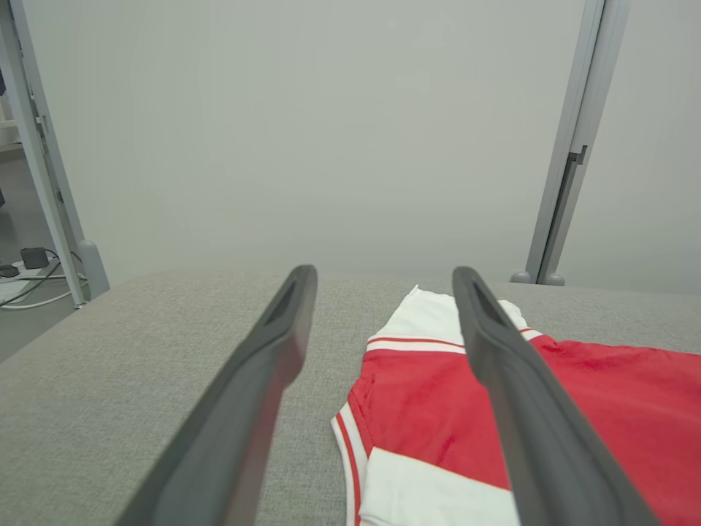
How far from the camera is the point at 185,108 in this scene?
0.707 m

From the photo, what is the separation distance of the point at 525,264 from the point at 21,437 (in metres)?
0.762

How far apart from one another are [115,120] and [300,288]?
2.762 feet

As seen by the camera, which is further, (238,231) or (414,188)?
(238,231)

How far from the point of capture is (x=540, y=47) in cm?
54.6

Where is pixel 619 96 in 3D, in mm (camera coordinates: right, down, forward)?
(466, -291, 552)

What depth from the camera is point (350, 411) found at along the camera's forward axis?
0.254 meters

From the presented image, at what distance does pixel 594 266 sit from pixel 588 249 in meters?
0.044

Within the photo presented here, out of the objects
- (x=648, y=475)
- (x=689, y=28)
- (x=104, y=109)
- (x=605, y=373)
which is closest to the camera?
(x=648, y=475)

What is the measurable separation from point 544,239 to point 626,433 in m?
0.542

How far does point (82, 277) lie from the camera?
3.481ft

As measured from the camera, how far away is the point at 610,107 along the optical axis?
0.562m

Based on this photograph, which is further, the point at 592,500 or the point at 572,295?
the point at 572,295

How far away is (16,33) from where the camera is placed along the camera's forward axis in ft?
2.403

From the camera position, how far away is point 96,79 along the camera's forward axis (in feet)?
2.345

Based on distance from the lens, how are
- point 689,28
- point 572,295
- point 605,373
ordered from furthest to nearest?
1. point 689,28
2. point 572,295
3. point 605,373

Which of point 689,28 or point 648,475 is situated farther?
point 689,28

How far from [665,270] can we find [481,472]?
748mm

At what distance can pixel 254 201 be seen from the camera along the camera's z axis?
76.8cm

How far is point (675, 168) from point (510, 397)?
2.616ft

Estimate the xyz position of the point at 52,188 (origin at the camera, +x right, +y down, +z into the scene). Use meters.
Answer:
(-0.742, -0.187, 0.959)

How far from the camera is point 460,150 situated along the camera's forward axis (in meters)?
0.644

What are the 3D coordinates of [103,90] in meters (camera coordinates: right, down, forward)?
(-0.474, -0.332, 0.722)
